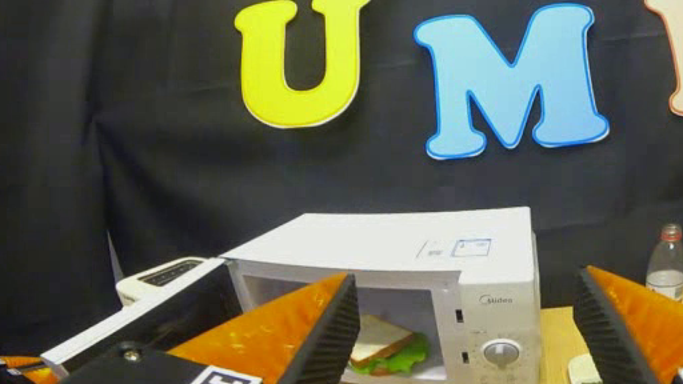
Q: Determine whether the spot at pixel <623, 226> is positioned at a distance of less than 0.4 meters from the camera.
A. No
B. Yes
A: A
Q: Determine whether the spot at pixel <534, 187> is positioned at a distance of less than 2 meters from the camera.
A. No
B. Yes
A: B
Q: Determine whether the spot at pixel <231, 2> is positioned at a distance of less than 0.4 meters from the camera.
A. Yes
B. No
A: B
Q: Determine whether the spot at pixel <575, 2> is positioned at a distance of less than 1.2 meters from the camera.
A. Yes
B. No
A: A
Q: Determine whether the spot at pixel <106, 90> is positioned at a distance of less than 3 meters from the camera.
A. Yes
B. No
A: A
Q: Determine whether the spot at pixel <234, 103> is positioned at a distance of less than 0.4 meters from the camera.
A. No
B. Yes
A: A
